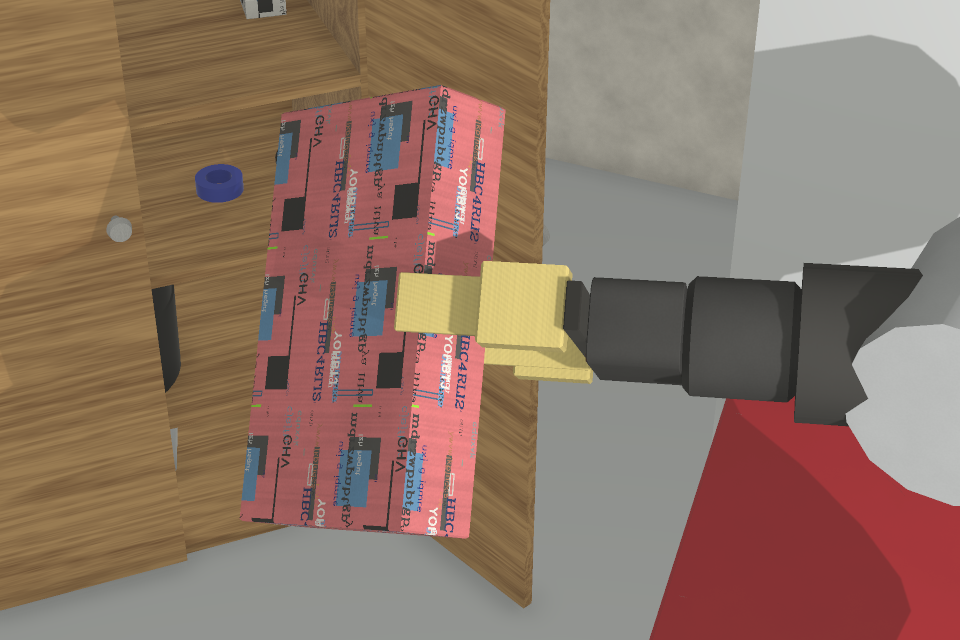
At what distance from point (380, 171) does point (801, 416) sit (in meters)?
0.191

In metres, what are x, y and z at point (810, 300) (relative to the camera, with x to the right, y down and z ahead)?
(0.125, -0.007, 0.661)

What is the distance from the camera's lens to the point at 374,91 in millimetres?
1954

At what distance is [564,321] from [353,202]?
0.115 meters

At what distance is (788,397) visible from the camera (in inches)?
26.72

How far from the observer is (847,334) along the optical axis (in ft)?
2.148

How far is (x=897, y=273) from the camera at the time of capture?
2.197 feet

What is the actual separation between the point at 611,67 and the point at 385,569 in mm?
1036

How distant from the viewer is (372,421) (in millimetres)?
679

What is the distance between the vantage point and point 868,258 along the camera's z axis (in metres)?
0.985

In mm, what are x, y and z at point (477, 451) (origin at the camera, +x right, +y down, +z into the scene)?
(-3, 158, 2106)

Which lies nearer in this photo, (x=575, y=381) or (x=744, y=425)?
(x=575, y=381)

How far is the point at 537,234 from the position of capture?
1848mm

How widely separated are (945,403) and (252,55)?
4.747ft

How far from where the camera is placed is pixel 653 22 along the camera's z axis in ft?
9.210

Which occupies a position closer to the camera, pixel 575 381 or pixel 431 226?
pixel 431 226

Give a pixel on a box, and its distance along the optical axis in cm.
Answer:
(331,309), 70.6 cm
